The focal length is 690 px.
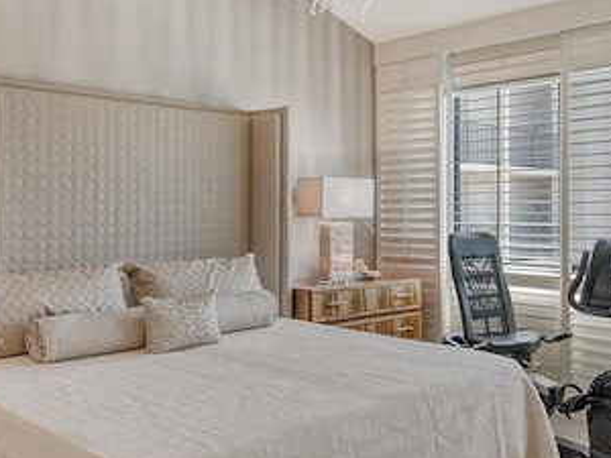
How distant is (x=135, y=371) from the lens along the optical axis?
275 cm

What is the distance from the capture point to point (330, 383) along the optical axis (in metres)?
2.51

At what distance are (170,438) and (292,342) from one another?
139cm

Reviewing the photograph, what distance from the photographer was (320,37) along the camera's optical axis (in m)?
5.13

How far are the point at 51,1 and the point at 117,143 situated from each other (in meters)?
0.83

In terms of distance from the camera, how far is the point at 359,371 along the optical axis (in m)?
2.68

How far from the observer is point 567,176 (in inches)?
179

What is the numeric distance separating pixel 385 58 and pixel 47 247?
10.2 feet

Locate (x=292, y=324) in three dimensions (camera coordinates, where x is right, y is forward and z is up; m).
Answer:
(-0.07, 3.85, -0.54)

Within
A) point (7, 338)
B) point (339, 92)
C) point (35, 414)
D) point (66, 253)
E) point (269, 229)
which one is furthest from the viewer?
point (339, 92)

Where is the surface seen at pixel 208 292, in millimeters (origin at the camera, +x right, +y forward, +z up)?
(-507, 3602, -331)

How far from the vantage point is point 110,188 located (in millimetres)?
3843

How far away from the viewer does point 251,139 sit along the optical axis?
4550mm

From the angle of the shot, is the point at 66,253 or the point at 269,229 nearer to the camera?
the point at 66,253

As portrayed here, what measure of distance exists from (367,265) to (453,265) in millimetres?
1466

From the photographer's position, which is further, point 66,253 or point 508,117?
point 508,117

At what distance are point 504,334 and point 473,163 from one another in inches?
61.1

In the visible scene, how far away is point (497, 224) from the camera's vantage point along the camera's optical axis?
501 centimetres

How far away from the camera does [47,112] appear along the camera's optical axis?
358 centimetres

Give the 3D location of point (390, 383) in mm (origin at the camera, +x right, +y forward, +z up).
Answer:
(304, 2487, -558)

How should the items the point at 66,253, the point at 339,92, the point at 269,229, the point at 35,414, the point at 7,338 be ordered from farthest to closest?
1. the point at 339,92
2. the point at 269,229
3. the point at 66,253
4. the point at 7,338
5. the point at 35,414

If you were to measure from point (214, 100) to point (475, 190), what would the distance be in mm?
2058

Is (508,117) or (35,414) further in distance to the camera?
(508,117)
